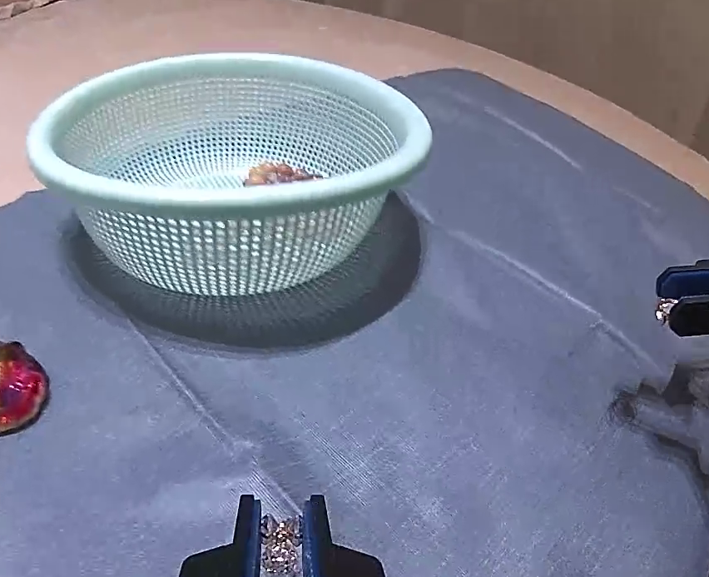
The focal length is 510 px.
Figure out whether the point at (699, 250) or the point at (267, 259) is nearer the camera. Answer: the point at (267, 259)
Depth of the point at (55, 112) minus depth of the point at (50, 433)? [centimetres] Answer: around 5.7 cm
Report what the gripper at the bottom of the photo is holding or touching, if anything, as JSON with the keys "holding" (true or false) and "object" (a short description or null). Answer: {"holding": true, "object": "small, shiny, clear or metallic-looking item between the jaws"}
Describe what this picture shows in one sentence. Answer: A pale green mesh basket with a brownish, lumpy item inside sits on a grey-blue cloth, with a shiny red object at the left edge and dark gripper jaws at the bottom and right.
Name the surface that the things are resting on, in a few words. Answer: A creased grey-blue cloth
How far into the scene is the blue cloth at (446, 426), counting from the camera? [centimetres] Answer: around 22.9 cm
